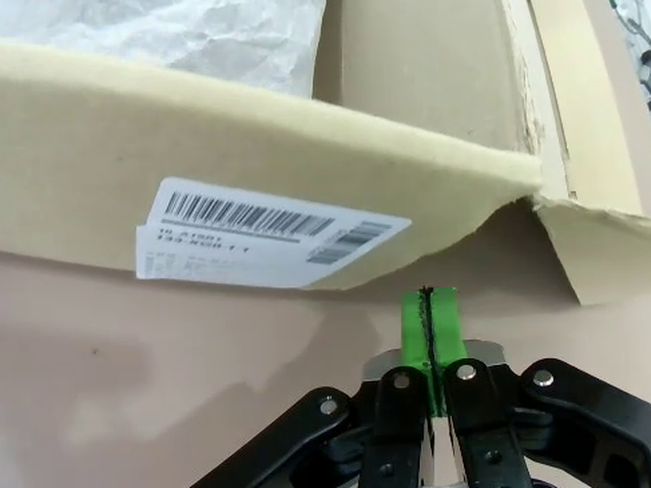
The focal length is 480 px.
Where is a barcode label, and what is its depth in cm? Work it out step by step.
Position in the image: (268, 227)
Edges: (138, 227), (381, 244)
Span in the image = √((381 - 138)² + (244 - 227)²) = 244 px
Real span ≈ 5.2 cm
Distance from the camera = focal length × real span / span in the image = 480 × 5.2 / 244 = 10.2 cm
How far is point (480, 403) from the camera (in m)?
0.095
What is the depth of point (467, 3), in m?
0.114
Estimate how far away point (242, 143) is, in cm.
6.7
